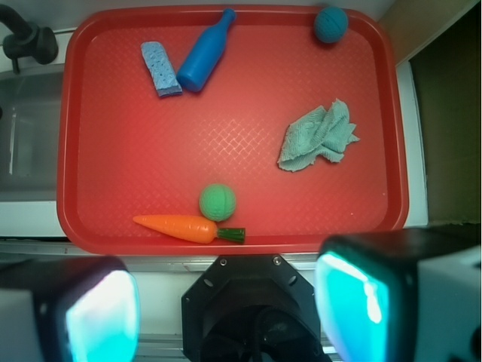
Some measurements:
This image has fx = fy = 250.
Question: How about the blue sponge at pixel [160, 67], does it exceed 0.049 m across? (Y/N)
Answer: N

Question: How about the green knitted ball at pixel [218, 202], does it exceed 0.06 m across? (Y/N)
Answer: N

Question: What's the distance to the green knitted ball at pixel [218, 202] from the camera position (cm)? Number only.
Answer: 26.6

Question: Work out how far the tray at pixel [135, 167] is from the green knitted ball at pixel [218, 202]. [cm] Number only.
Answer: 11.0

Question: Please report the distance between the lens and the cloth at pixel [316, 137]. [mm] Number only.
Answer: 282

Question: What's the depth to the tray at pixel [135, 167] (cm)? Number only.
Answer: 29.3

